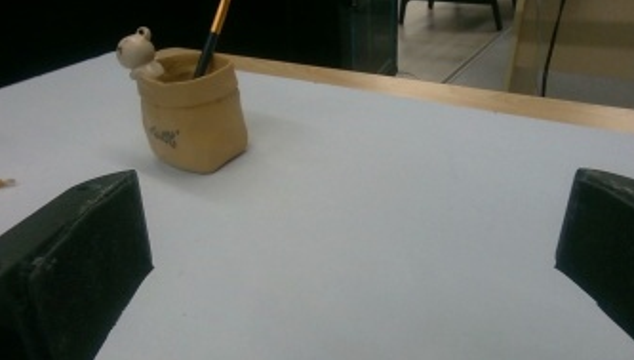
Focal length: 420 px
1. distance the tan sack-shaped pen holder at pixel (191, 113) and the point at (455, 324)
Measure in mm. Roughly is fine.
227 millimeters.
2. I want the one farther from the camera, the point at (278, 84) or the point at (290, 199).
The point at (278, 84).
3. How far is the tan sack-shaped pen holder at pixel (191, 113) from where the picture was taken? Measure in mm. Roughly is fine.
306 millimeters.
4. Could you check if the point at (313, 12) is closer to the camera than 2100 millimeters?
Yes.
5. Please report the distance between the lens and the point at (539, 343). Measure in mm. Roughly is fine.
180 millimeters.
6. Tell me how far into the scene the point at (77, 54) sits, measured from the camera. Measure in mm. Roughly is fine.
1217 millimeters.
